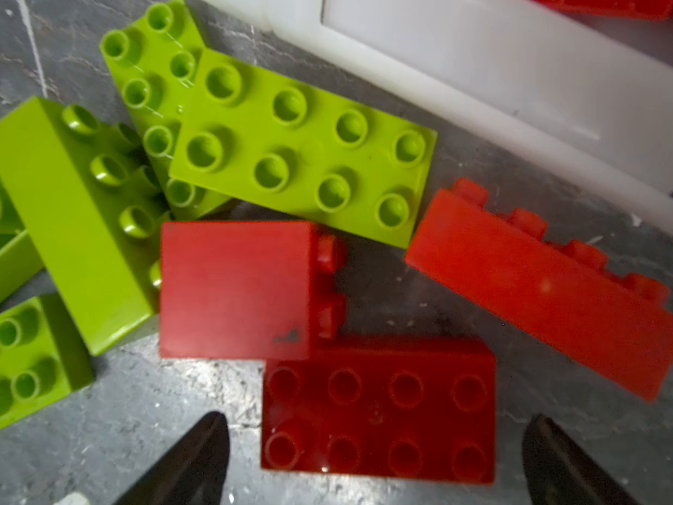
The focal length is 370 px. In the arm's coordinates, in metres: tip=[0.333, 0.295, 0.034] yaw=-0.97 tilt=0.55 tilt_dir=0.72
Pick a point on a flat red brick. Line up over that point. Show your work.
Flat red brick: at (380, 391)
Where the gripper would land: (376, 427)
Offset right in the image: about 0.001 m
Offset up in the image: about 0.008 m
Image right, in the arm's axes = (cos(yaw), sin(yaw)) = (cos(-0.97), sin(-0.97)) = (0.565, -0.825)
Image up, in the arm's axes = (-sin(yaw), cos(yaw)) = (0.825, 0.565)
Move = offset right * image right + offset up * image up = 0.001 * (0.565, -0.825) + 0.008 * (0.825, 0.565) = (0.007, 0.004) m
Goal = tip + move = (0.333, 0.295) + (0.007, 0.004) = (0.340, 0.299) m
Length of the move = sqrt(0.007^2 + 0.004^2) = 0.008 m
Lined up before moving (within 0.02 m)? 0.008 < 0.02, so yes
